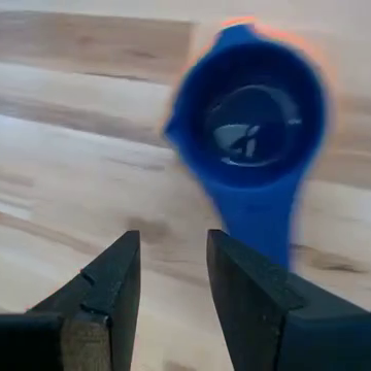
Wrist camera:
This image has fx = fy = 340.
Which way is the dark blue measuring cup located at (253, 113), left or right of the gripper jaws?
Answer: right
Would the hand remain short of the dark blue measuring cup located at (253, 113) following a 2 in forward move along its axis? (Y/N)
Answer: Y.
